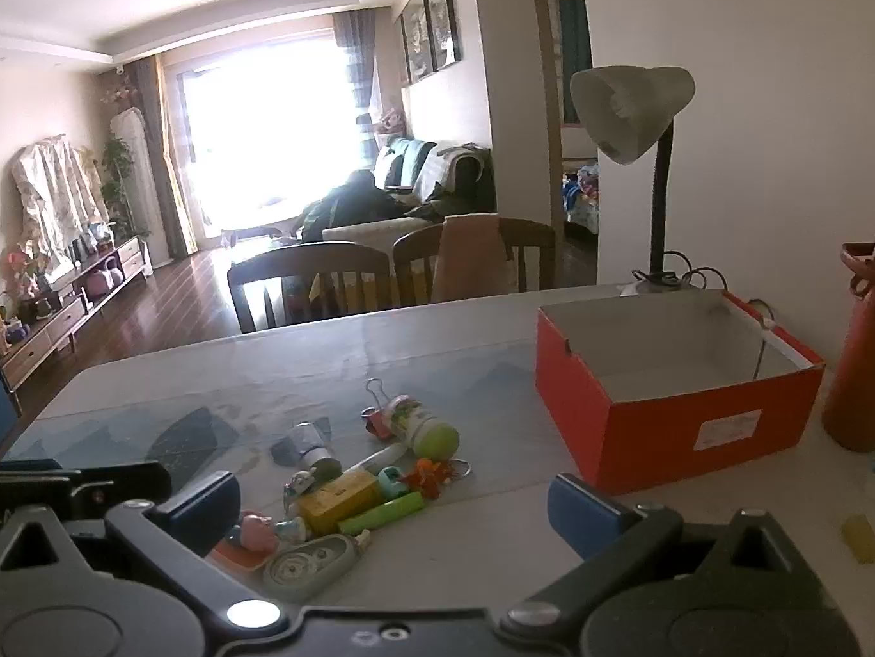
**Depth reading at the small yellow block located at 347,496?**
approx. 15.4 in

**Tell me the actual length of the small yellow block located at 347,496.**
approx. 2.7 in

**How much jaw opening does the small yellow block located at 347,496 require?**
approx. 1.4 in

**What's the distance from my viewpoint to the red box located at 724,404?**
approx. 13.1 in

